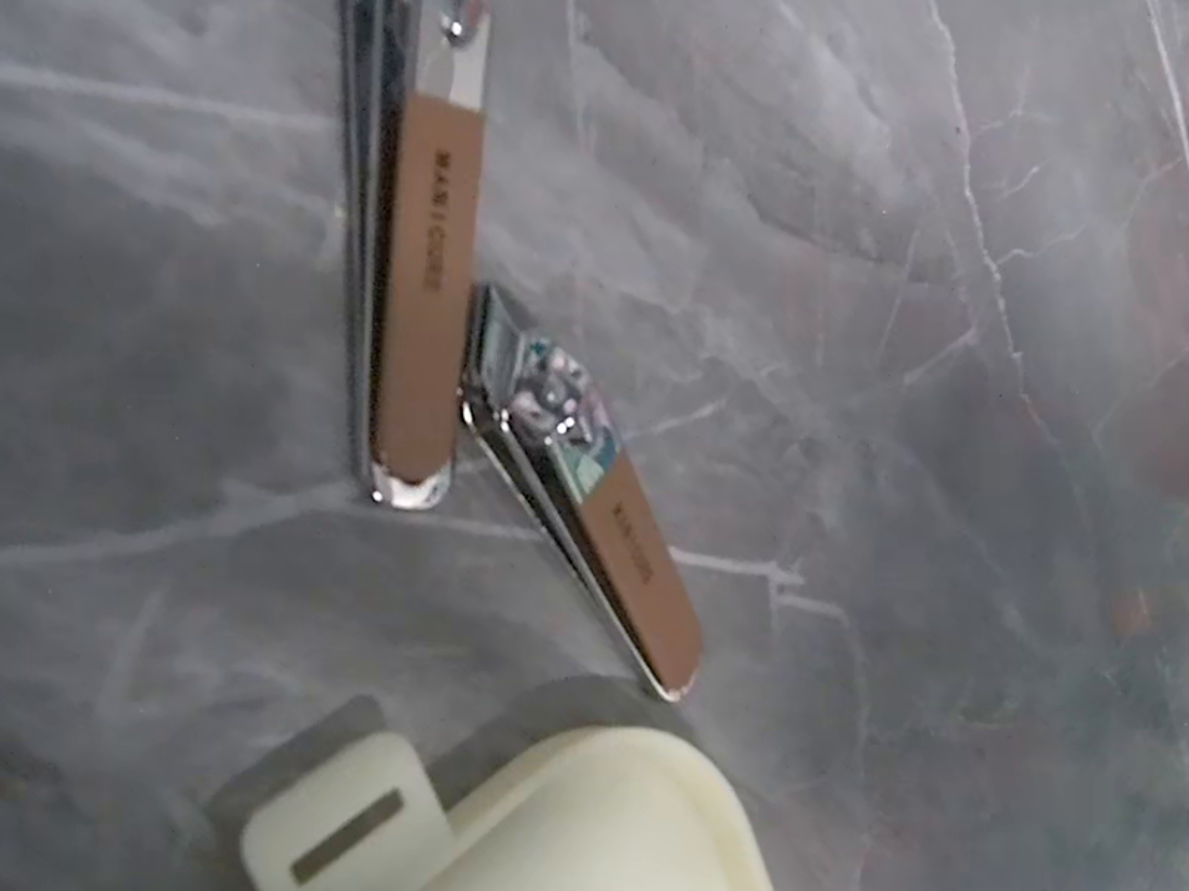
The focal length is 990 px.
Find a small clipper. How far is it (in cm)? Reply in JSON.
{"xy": [539, 413], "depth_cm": 12.1}
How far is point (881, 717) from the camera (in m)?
0.182
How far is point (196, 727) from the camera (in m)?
0.099
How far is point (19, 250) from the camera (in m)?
0.087
